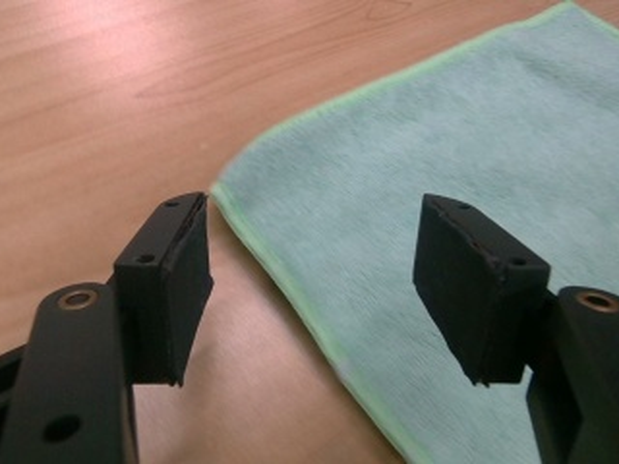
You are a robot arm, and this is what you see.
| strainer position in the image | Not found. |
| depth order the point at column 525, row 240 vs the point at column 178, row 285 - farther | The point at column 525, row 240. |
